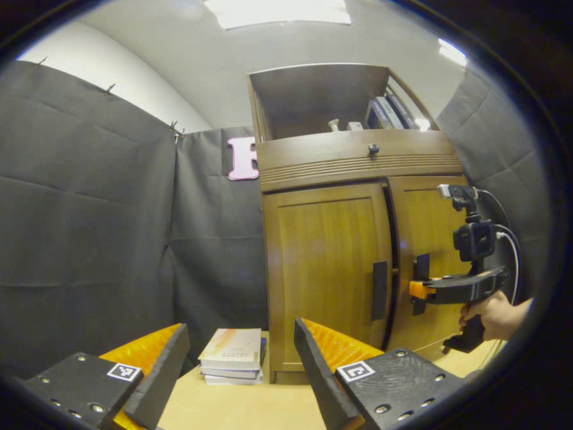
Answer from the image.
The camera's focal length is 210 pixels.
can see the cabinet = 1
the spot at pixel (196,329) rearward offset from the spot at pixel (281,75) (millimetres) = 285
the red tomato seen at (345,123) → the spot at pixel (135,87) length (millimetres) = not in this picture
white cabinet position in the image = no white cabinet in this image
